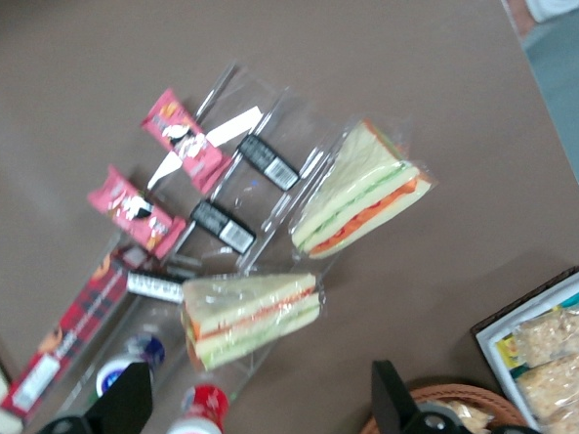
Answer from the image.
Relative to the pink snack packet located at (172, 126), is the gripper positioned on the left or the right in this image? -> Right.
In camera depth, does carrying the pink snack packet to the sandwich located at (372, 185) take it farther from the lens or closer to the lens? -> Closer.
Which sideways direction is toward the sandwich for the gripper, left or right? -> Right.
